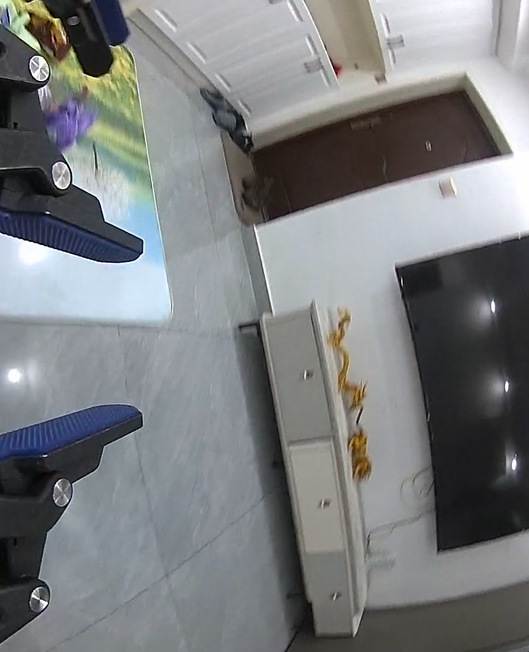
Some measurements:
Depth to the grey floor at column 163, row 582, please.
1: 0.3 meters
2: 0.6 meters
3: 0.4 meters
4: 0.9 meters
4
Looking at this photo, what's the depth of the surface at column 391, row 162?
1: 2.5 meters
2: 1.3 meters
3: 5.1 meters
1
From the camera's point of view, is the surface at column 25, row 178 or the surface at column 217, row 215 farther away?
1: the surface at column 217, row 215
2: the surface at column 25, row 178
1
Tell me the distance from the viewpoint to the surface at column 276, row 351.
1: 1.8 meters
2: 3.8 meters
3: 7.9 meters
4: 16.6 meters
1
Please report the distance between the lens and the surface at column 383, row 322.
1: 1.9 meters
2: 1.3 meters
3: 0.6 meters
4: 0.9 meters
1
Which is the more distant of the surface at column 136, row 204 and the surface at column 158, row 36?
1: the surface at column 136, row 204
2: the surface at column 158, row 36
2
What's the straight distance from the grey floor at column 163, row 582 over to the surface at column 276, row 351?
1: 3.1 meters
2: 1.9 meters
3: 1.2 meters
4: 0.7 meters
3
